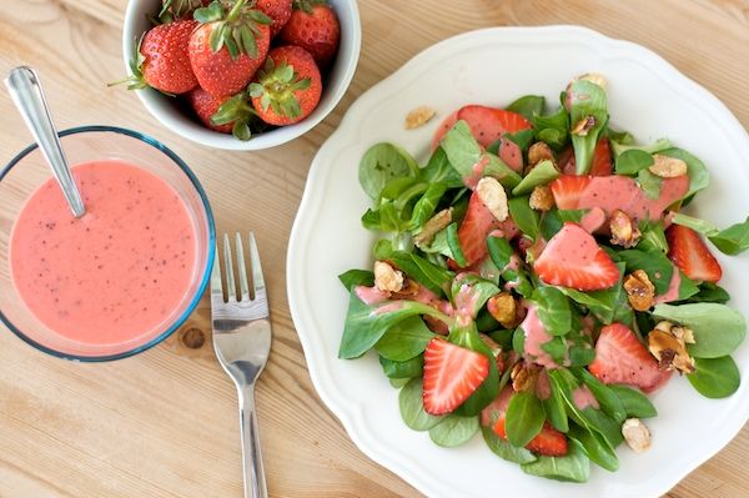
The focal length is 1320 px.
Query: For a two-finger grasp, how wide is the sliced strawberry seen at x=576, y=261, in cm? No need to be exact. Spell it out.
Result: Three centimetres
Query: The whole strawberry seen at x=164, y=59: how wide, in cm? No need to be exact. Spell it out.
Result: Three centimetres
Query: How far should the jaws open to grab the pink dressing in bowl, in cm? No need to be exact. Spell it out.
Result: Nine centimetres
Query: What distance separates the candied nut seen at x=669, y=351 from the pink dressing in bowl seen at x=104, y=255, in cm? No need to be exact. Spell it out.
Result: Twenty-six centimetres
Query: how big is the candied nut seen at x=669, y=351 lengthwise
Use cm. No need to be exact. Spell it out.
Result: Three centimetres
